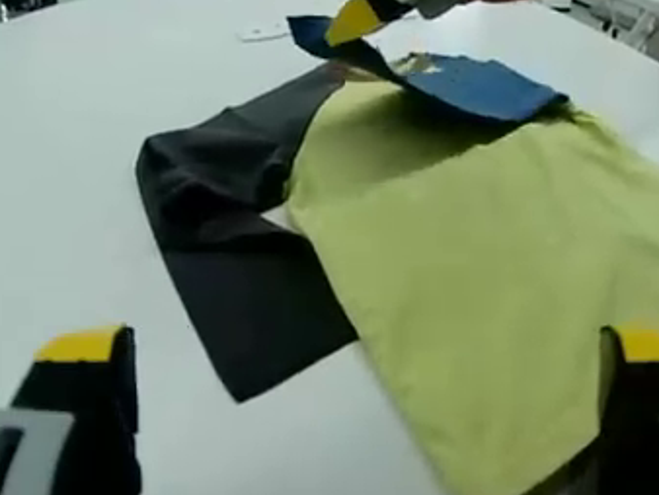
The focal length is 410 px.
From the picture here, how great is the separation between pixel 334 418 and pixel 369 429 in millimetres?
18

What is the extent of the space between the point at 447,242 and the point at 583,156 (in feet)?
0.64

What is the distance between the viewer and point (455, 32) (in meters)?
0.57

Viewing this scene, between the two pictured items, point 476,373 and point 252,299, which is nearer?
point 476,373

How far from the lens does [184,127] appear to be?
0.36 metres

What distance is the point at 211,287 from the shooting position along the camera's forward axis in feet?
0.81

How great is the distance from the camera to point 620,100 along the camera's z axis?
1.417ft

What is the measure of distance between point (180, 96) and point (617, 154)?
1.548 ft

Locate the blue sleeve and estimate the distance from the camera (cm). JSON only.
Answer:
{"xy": [472, 84], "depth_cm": 42.6}

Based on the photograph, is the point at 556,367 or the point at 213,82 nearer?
the point at 556,367

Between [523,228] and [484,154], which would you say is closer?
[523,228]

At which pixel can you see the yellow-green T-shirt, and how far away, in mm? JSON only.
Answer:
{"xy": [503, 248], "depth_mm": 265}

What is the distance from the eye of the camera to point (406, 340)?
22.2 cm

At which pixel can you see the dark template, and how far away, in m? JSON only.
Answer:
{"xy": [232, 258], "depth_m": 0.261}

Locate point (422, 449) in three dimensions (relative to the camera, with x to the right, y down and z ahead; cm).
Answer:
(4.2, 10.0, 18.1)

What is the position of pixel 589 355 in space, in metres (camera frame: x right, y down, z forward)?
(0.150, 0.072, 0.205)

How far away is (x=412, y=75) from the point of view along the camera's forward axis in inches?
17.27

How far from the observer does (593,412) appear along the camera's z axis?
18.1 cm

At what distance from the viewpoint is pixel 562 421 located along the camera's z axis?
181 mm

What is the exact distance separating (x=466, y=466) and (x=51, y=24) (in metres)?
1.00
